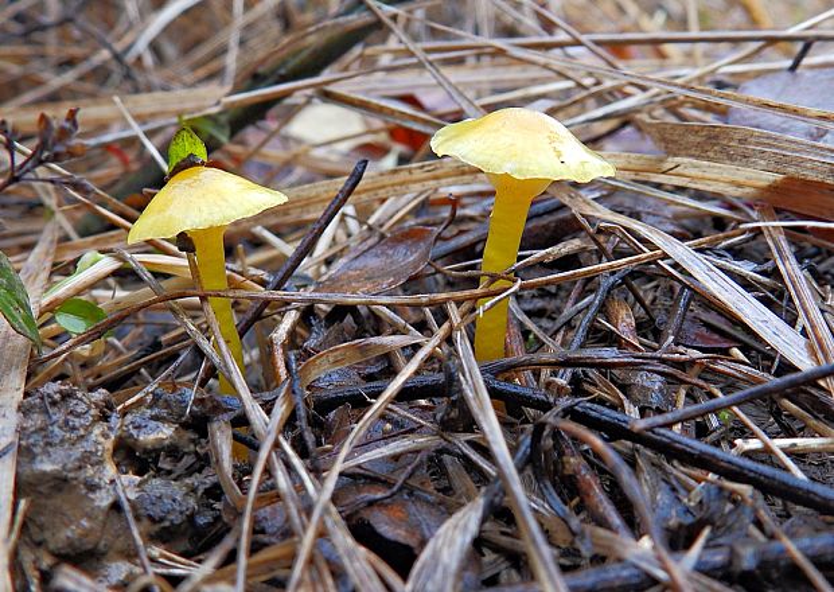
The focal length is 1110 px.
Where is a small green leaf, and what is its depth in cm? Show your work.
Position in the image: (78, 269)
Edge pixels: (45, 295), (98, 252)
Apparent size = √((98 − 45)² + (295 − 252)²) = 68 px
Real size ≈ 1.0 cm
Depth = focal length × real size / apparent size = 1110 × 1.0 / 68 = 16.3 cm
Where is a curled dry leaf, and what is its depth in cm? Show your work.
Position in the image: (384, 263)
Edge pixels: (319, 291), (436, 237)
Apparent size = √((436 − 319)² + (291 − 237)²) = 129 px
Real size ≈ 2.0 cm
Depth = focal length × real size / apparent size = 1110 × 2.0 / 129 = 17.2 cm
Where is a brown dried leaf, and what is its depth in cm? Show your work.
Position in the image: (351, 354)
Edge pixels: (299, 372), (423, 338)
Apparent size = √((423 − 299)² + (372 − 338)²) = 129 px
Real size ≈ 1.8 cm
Depth = focal length × real size / apparent size = 1110 × 1.8 / 129 = 15.5 cm
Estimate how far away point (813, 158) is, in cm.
17.0
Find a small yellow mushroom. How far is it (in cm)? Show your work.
Position in the image: (515, 186)
Edge pixels: (486, 358), (526, 111)
Apparent size = √((526 − 486)² + (358 − 111)²) = 250 px
Real size ≈ 3.1 cm
Depth = focal length × real size / apparent size = 1110 × 3.1 / 250 = 13.8 cm
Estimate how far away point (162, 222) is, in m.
0.14
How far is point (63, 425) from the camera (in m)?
0.14
